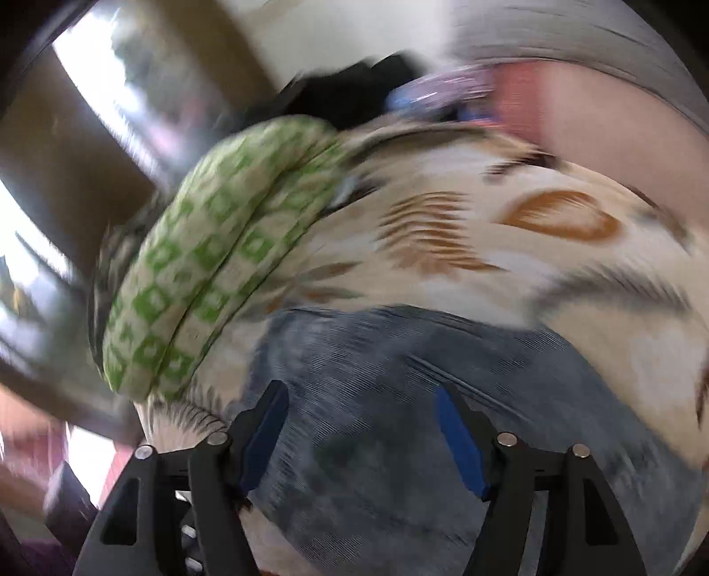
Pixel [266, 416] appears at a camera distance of 8.6 centimetres.
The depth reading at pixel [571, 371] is 14.9 centimetres.
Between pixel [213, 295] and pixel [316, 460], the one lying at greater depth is pixel [213, 295].
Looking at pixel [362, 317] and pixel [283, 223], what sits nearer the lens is pixel [362, 317].
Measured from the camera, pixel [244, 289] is 32.1 centimetres away.
